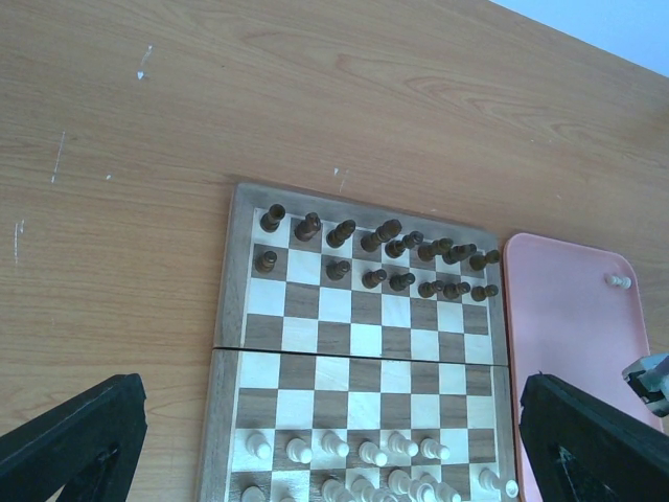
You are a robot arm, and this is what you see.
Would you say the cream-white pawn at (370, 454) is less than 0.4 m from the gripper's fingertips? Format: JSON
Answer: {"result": true}
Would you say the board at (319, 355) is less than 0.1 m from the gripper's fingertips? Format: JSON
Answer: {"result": false}
